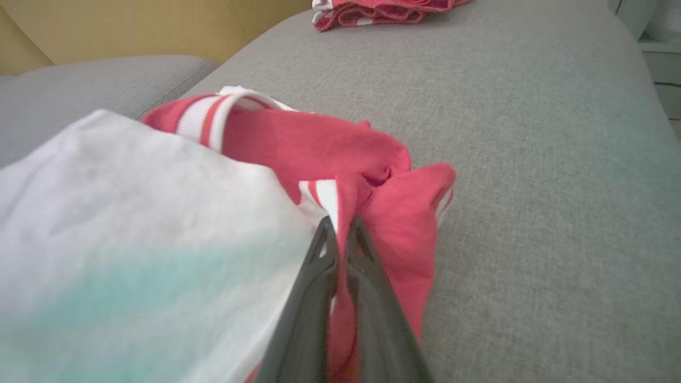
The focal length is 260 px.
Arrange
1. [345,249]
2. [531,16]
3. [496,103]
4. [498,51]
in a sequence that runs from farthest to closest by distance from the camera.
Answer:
[531,16] > [498,51] > [496,103] > [345,249]

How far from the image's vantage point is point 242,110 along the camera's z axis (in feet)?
0.330

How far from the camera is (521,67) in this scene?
0.650 feet

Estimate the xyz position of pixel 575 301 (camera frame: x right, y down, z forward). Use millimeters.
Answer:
(95, 40, 100)

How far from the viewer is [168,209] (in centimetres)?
8.8

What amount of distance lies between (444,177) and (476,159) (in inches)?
2.57

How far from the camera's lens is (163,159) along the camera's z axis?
0.286ft

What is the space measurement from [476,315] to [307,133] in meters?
0.099

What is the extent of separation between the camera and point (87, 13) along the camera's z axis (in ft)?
2.039

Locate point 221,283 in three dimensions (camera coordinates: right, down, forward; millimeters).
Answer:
(-38, 26, 84)

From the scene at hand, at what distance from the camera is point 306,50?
28.3 cm

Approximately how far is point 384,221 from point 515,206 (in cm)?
7.6

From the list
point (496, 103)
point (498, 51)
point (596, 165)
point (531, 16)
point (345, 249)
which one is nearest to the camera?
point (345, 249)

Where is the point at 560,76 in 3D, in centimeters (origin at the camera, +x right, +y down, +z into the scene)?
(16.7, -9.6, 18.8)

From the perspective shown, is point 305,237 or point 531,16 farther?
point 531,16

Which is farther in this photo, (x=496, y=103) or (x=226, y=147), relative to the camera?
(x=496, y=103)

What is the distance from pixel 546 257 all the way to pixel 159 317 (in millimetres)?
151

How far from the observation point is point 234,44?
1.703ft

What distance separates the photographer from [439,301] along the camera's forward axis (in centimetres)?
10.5

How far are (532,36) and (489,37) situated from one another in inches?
1.49

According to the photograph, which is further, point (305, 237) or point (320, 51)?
point (320, 51)

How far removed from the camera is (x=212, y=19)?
48.6 cm

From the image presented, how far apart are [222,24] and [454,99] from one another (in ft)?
1.691
